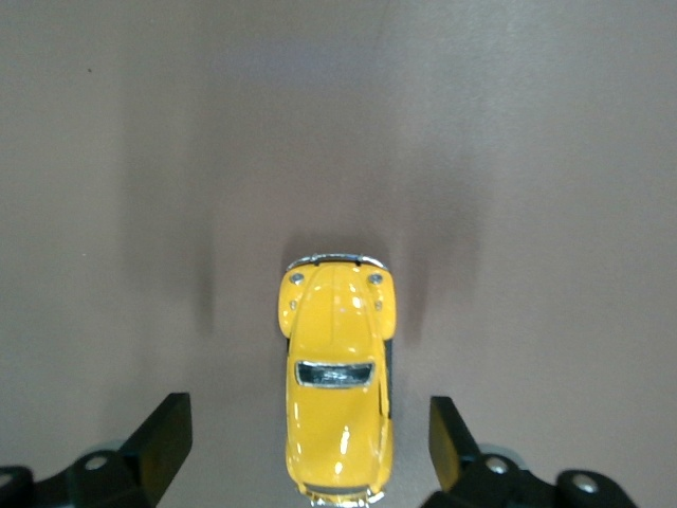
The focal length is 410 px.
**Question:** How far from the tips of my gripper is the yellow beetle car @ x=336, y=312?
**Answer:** 44 millimetres

